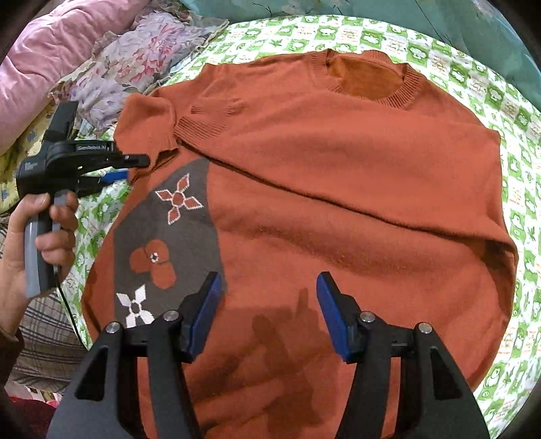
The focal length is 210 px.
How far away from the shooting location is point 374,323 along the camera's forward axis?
69 mm

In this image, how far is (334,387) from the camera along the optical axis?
12.3cm

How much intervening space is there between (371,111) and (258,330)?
26.3 cm

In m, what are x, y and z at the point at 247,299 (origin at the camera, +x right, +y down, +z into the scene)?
(-0.017, 0.062, 0.164)

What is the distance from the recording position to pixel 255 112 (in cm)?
23.0

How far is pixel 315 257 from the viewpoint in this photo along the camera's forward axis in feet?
0.541

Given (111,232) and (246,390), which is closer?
(246,390)

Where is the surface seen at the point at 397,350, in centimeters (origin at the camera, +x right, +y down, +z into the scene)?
(5.3, 5.2, 6.2)

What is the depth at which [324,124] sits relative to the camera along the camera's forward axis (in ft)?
0.657

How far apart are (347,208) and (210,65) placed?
317 mm

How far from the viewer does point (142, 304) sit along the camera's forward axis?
0.177 meters

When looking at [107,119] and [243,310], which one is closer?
[243,310]

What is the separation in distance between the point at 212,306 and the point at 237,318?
72mm

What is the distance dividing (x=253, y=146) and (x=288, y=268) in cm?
12.7

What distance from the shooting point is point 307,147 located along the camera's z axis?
0.193 m

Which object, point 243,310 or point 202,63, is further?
point 202,63

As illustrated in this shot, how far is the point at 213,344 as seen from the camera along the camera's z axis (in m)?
0.153

